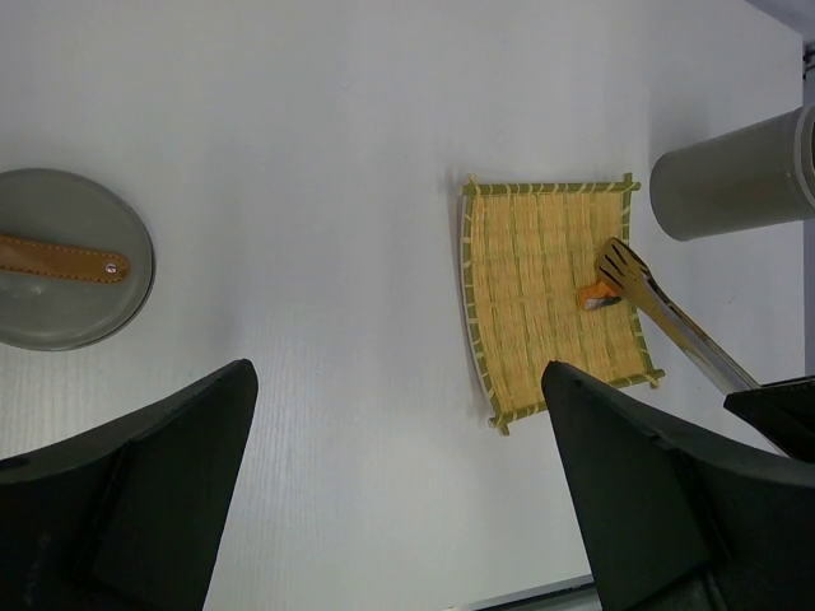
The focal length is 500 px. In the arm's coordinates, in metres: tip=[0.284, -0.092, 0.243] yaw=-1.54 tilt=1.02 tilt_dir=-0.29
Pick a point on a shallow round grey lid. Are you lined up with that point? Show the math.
Shallow round grey lid: at (55, 206)
Spot straight below the gripper: (258, 358)
Error right in the image ≈ -0.124 m
Error up in the image ≈ 0.090 m
Image right, in the arm's axes = (cos(yaw), sin(yaw)) = (cos(-1.54), sin(-1.54)) = (0.031, -1.000)
Image up, in the arm's axes = (-sin(yaw), cos(yaw)) = (1.000, 0.031)
Move = error right · image right + error up · image up = -0.124 · (0.031, -1.000) + 0.090 · (1.000, 0.031) = (0.086, 0.127) m
Target = tip + move = (0.284, -0.092) + (0.086, 0.127) = (0.370, 0.035) m
Length of the move = √(0.086² + 0.127²) = 0.153 m
Lined up (within 0.02 m)? 0.153 ≥ 0.02, so no
